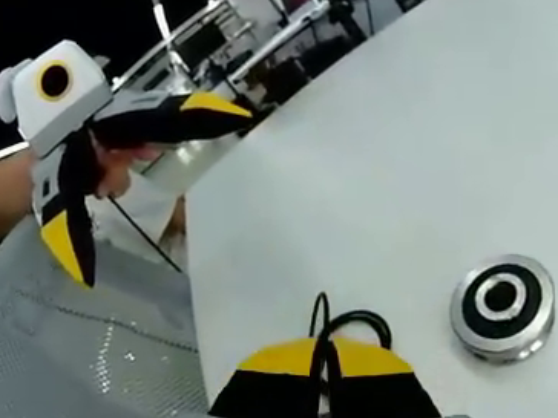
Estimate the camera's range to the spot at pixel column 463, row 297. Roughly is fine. 108 mm.
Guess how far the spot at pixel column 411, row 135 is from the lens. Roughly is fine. 244 mm.
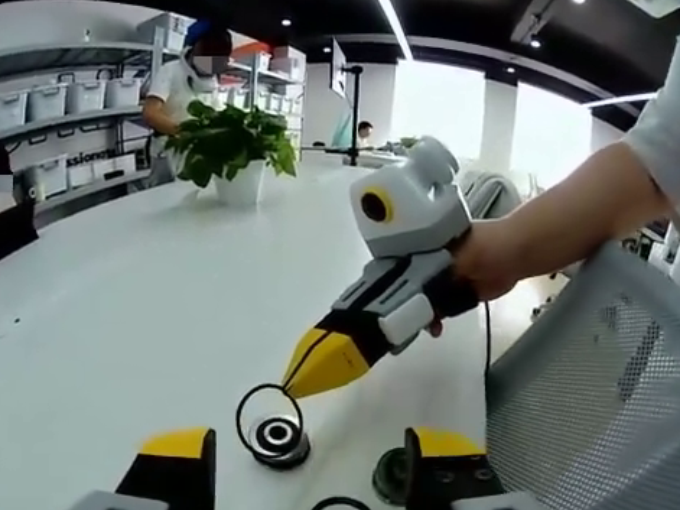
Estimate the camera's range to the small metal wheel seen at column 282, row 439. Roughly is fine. 176 mm.
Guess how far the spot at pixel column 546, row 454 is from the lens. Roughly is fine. 160 mm.
